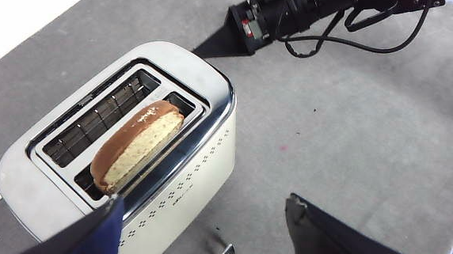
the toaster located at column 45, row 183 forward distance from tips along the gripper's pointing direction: 20 cm.
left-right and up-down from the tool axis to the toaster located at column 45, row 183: 16 cm to the left, then 10 cm down.
